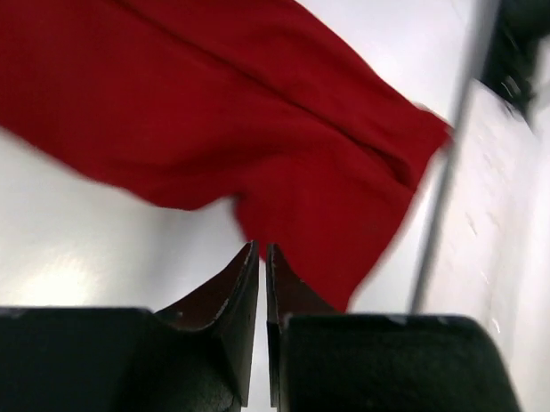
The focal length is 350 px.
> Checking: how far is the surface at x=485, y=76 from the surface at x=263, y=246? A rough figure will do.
35 cm.
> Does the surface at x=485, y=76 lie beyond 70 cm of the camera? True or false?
False.
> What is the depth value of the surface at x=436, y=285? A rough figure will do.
34 cm.
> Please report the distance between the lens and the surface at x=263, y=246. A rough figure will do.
28 cm.
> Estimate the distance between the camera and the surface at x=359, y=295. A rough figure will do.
31 cm.
